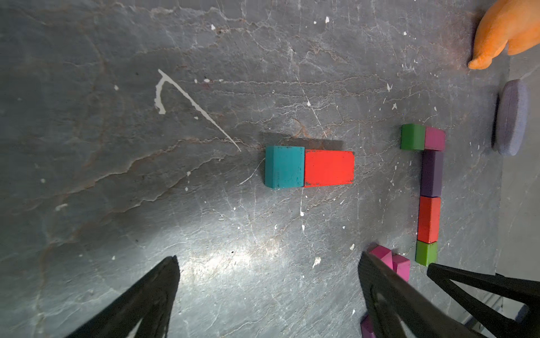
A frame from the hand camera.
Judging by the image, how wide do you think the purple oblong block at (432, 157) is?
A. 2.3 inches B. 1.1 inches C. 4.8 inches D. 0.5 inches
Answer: B. 1.1 inches
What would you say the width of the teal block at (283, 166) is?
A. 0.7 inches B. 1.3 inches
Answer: B. 1.3 inches
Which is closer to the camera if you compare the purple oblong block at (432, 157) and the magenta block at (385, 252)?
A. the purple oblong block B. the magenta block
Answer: B. the magenta block
